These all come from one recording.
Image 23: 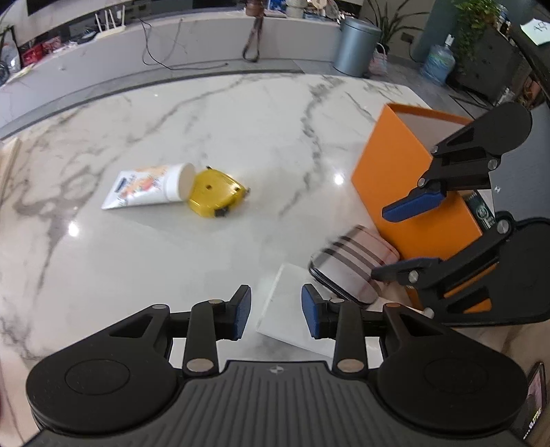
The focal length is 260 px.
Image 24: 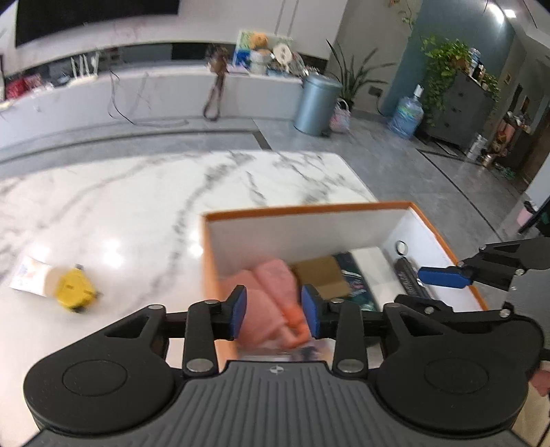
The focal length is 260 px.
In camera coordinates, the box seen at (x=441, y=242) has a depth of 298 millimeters.
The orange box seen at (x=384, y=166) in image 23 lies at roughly 244 millimeters from the camera.
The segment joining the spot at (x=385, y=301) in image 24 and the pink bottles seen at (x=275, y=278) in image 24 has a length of 155 millimeters.
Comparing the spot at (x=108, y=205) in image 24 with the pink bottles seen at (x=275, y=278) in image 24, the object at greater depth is the spot at (x=108, y=205) in image 24.
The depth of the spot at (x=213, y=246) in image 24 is 260 millimeters.
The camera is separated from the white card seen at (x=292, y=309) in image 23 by 190 millimeters.
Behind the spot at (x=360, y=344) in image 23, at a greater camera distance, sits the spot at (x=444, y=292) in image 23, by 47 millimeters.
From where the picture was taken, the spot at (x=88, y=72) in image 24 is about 1085 millimeters away.
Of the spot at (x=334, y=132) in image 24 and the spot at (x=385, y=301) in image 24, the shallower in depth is the spot at (x=385, y=301) in image 24.
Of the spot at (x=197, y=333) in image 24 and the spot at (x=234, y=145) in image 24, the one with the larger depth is the spot at (x=234, y=145) in image 24.
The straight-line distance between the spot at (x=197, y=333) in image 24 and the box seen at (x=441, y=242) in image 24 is 334 millimeters.
